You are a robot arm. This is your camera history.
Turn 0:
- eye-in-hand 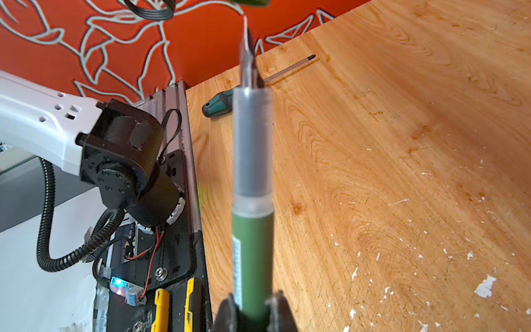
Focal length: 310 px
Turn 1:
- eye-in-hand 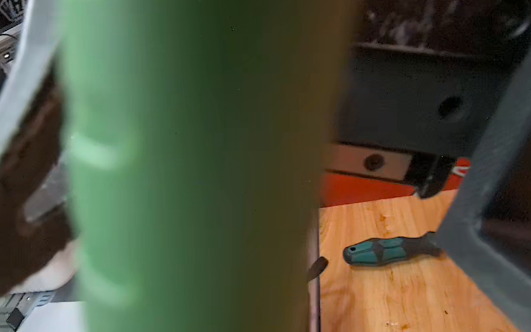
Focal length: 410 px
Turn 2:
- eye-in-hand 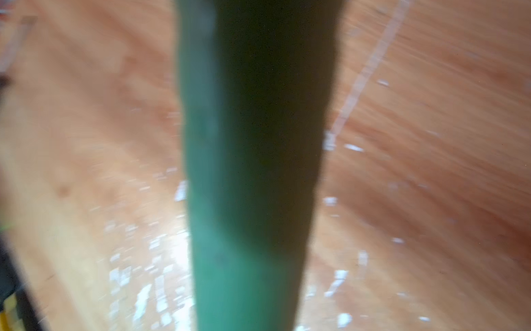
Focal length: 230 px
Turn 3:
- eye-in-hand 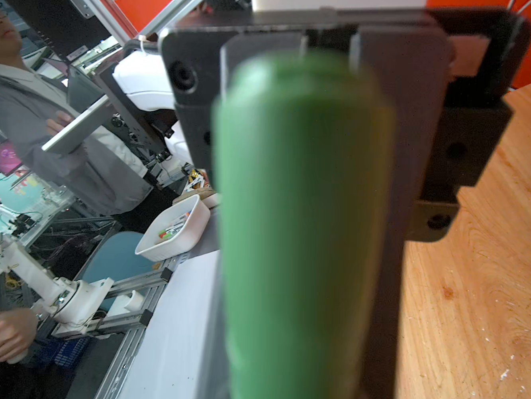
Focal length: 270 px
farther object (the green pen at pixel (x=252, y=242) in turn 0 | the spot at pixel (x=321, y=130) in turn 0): the spot at pixel (x=321, y=130) in turn 0
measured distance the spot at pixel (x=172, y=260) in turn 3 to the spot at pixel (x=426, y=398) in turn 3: 26.8 inches
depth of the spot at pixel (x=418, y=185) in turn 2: 7.0 inches
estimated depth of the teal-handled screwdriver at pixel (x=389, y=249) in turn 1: 21.9 inches
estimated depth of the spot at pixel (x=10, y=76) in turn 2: 12.8 inches
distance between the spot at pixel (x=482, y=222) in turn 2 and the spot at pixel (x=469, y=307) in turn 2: 2.0 inches
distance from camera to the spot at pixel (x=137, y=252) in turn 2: 8.9 inches
